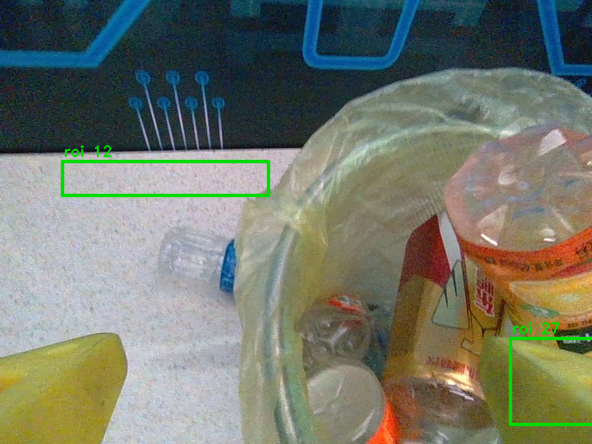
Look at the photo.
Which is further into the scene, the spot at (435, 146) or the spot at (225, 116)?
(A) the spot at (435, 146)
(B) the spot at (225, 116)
(B)
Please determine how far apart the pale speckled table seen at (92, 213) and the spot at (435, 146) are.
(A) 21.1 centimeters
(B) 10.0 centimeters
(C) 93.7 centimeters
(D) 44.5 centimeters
(D)
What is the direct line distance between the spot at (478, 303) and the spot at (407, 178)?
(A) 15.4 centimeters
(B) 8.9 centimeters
(B)
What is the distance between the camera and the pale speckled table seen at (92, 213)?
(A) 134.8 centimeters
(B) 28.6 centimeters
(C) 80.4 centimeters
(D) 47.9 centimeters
(D)
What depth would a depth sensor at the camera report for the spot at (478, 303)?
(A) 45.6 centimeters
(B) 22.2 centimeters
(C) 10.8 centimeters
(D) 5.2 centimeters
(B)
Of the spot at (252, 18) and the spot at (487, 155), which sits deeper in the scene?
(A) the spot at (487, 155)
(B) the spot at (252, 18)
(B)
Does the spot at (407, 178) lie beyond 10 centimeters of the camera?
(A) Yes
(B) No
(A)
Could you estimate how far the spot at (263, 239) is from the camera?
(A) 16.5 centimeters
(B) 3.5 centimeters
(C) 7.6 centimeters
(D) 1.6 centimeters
(A)
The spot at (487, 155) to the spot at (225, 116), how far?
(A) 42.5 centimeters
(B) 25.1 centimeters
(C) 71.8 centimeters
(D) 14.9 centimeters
(A)
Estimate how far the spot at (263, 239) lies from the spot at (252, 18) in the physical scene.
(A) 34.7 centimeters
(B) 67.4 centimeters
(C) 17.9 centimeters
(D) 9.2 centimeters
(A)
